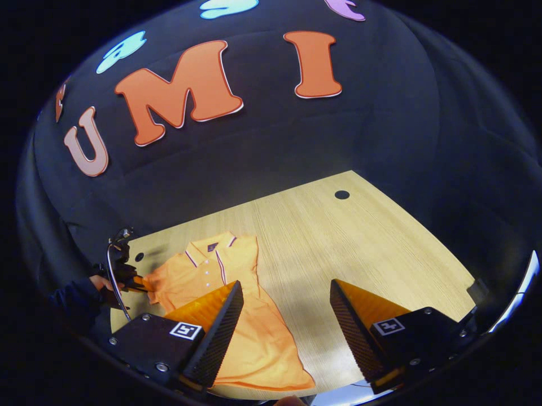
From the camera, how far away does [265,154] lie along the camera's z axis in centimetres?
57.4

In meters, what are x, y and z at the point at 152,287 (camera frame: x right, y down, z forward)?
(-0.372, 0.291, 0.417)

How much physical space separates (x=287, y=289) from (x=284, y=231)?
20.7 cm

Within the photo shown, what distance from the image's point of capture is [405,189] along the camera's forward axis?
2.169ft

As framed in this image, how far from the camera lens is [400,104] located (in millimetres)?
452

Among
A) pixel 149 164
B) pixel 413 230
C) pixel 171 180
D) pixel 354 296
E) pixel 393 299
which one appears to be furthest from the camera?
pixel 171 180

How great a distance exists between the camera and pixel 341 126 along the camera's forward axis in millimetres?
545

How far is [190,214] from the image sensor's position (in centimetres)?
68.3

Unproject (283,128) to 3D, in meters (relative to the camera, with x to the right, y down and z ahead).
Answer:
(0.037, -0.261, 0.519)

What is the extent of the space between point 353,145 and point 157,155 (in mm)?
693

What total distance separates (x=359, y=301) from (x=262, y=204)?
0.59 meters

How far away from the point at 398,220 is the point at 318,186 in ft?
1.12

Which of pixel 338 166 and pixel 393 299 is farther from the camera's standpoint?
pixel 338 166

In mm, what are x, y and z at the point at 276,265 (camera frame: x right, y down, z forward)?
(14, 179, 434)

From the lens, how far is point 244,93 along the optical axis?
408 millimetres

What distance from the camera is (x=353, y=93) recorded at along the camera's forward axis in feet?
1.47

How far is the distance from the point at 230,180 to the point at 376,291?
22.62 inches

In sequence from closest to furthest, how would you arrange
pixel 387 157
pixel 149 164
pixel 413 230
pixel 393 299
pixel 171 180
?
pixel 393 299 < pixel 413 230 < pixel 149 164 < pixel 171 180 < pixel 387 157

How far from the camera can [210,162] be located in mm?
547

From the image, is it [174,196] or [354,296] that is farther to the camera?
[174,196]

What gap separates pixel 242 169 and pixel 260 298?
1.470 ft

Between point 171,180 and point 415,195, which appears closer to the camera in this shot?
point 171,180

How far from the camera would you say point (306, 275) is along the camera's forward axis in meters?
0.39
